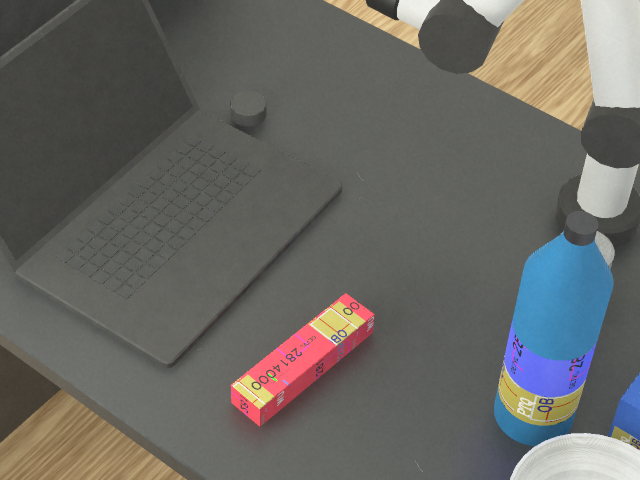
From the lens, the bottle at 553,334 is about 1.30 m away.
A string stretched from the bottle at 553,334 to the spot at 93,380 would measure 0.52 m.
The box at 302,359 lies at a distance from the spot at 270,149 of about 0.36 m.
From the viewpoint of this photo, the spot at 75,254 is 1.59 m away.
The box at 302,359 sits 1.47 m from the camera.
Of the spot at 270,149 and the spot at 93,380, the one in front from the camera's view is the spot at 93,380.
The spot at 77,195 appears at a camera distance of 1.63 m.
